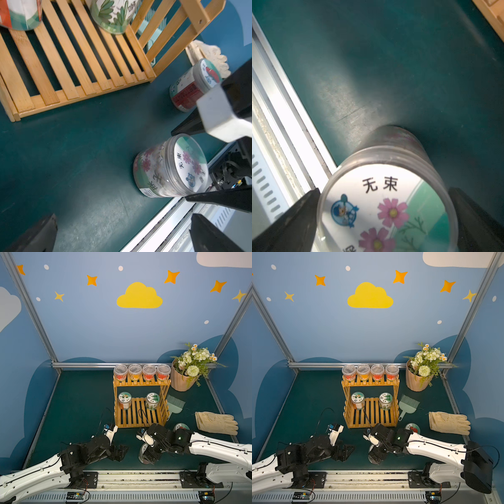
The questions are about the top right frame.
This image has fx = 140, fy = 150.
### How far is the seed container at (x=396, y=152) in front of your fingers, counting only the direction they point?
Close to 0.7 centimeters.

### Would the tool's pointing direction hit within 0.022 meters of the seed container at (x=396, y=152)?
No.

